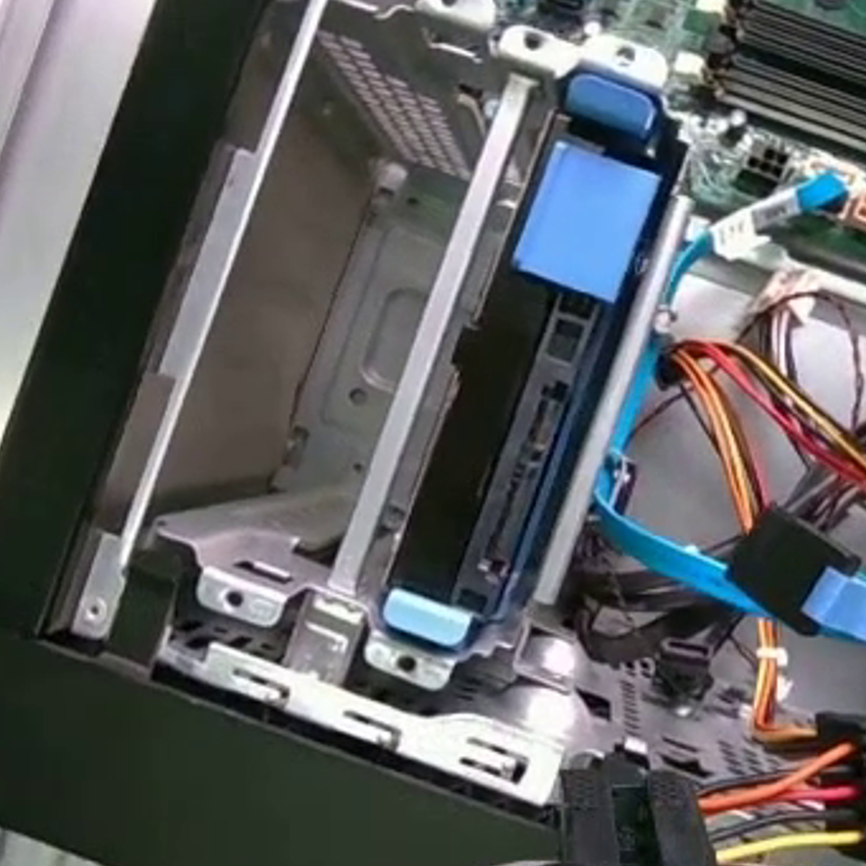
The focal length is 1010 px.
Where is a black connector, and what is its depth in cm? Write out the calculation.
Pixel: (780, 565)
Edges: (765, 605), (815, 531)
Size in the image = √((815 − 765)² + (605 − 531)²) = 89 px
Actual size ≈ 1.3 cm
Distance from the camera = focal length × actual size / size in the image = 1010 × 1.3 / 89 = 14.8 cm
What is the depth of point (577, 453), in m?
0.21
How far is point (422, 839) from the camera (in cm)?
18.0
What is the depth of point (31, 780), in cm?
18.2
